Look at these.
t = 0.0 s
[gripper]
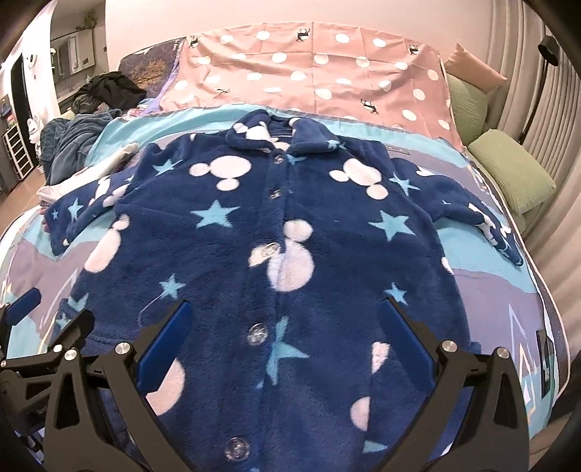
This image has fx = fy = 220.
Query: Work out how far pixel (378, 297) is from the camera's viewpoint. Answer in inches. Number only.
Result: 7.2
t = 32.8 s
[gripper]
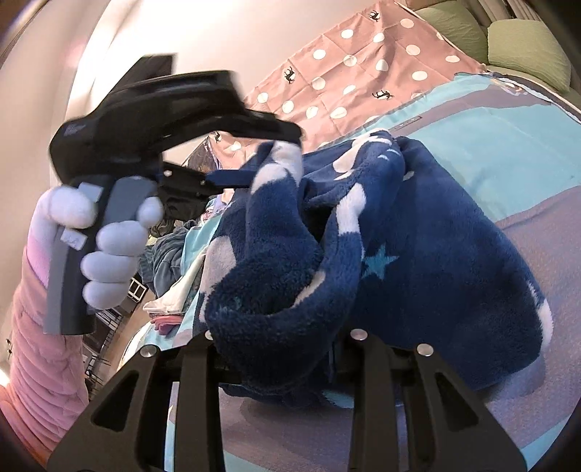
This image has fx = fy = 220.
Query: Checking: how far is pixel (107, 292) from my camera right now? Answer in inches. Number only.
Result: 3.6
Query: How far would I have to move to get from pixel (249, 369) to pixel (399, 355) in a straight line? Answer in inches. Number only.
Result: 2.2
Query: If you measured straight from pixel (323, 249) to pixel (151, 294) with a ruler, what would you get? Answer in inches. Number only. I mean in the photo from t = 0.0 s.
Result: 6.6
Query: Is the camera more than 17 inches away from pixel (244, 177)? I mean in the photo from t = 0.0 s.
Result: No.
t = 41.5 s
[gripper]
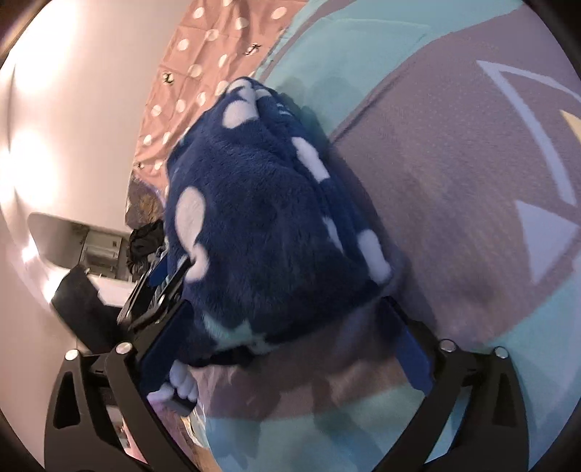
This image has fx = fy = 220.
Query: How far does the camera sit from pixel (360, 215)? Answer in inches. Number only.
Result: 4.8
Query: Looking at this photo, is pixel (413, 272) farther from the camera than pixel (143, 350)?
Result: Yes.
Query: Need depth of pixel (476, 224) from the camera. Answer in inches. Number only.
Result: 3.0
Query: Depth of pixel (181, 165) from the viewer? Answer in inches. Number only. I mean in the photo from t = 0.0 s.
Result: 12.4
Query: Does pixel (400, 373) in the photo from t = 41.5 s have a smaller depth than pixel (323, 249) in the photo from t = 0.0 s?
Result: Yes.
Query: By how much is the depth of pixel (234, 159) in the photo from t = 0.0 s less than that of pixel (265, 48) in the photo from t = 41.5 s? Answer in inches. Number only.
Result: 9.9
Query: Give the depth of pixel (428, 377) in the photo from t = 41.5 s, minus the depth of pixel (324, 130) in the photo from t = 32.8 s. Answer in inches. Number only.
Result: -28.2
